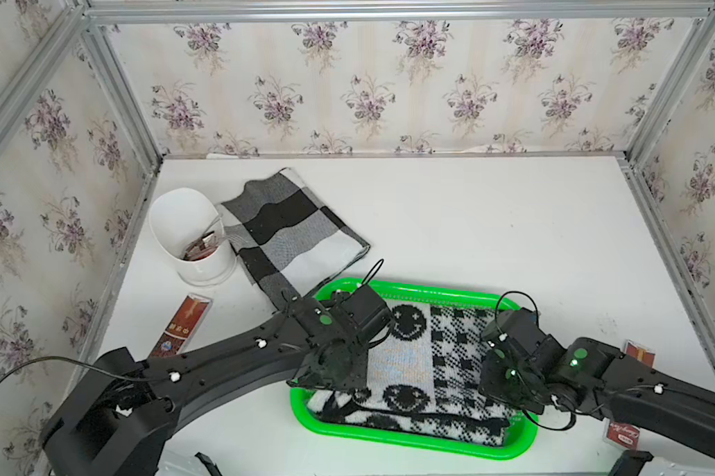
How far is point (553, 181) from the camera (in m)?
1.20
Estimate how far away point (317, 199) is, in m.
1.13
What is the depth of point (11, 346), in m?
0.80
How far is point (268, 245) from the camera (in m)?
1.03
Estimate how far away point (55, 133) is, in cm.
91.7
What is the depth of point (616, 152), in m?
1.28
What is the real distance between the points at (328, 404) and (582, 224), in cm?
67.9
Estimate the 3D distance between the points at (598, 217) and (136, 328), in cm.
97.8
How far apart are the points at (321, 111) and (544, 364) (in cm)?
76.5
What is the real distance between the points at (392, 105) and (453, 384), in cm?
63.9
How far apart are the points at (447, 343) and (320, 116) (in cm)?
61.5
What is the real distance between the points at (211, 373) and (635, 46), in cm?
104.1
